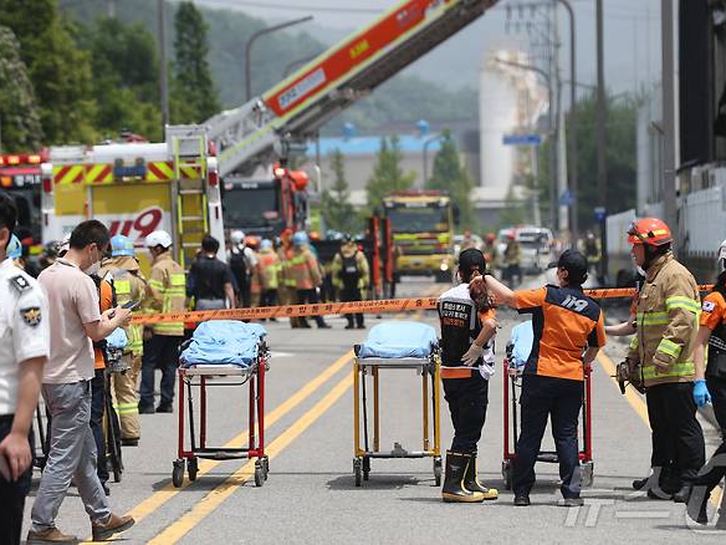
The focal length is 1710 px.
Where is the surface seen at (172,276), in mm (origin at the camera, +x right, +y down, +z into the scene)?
(-1840, 42, 16537)

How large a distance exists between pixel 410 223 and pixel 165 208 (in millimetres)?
30249

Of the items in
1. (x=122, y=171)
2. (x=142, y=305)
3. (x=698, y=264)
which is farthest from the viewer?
(x=698, y=264)

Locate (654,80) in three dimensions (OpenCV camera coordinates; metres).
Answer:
(8.70, -5.73, 51.00)

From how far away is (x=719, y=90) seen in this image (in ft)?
137

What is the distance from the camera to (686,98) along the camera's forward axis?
135 feet

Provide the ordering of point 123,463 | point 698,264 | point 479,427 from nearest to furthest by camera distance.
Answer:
1. point 479,427
2. point 123,463
3. point 698,264

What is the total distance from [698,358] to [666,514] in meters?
1.01

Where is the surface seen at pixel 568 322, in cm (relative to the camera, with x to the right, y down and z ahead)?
(125, 31, 1042)

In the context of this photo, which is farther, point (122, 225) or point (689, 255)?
point (689, 255)

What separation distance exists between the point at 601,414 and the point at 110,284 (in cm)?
614

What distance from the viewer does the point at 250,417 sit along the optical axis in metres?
12.1

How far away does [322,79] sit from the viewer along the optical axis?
118 feet

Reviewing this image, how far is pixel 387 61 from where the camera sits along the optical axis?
35.5 metres

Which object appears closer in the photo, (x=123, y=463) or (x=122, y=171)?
(x=123, y=463)

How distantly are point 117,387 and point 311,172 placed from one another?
98.0 feet

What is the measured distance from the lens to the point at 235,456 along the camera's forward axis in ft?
38.9

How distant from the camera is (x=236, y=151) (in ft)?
120

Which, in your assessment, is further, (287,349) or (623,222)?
(623,222)

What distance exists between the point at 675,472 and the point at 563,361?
3.60 ft

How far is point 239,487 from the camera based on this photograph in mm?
11807

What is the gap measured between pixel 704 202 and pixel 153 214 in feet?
35.2

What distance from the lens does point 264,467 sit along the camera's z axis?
11.9m
